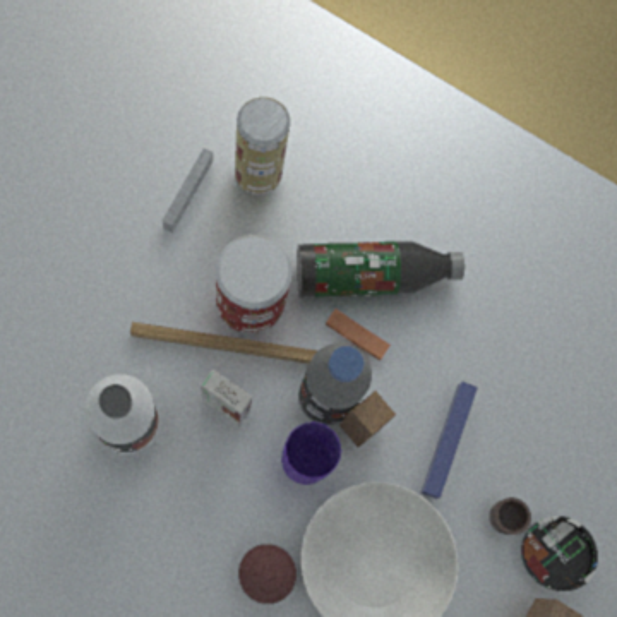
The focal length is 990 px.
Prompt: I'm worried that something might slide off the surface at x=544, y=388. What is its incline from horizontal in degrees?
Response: 0

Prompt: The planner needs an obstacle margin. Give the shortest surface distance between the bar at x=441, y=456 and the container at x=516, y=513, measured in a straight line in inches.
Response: 2

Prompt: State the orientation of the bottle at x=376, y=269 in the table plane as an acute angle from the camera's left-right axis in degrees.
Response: 3

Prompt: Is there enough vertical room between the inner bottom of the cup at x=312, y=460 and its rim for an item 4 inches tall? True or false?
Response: false

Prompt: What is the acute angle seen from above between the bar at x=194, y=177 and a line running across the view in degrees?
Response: 64

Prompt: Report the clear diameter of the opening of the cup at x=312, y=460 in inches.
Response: 2

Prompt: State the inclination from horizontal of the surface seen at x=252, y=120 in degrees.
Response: 0

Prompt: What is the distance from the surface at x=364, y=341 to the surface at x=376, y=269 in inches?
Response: 3

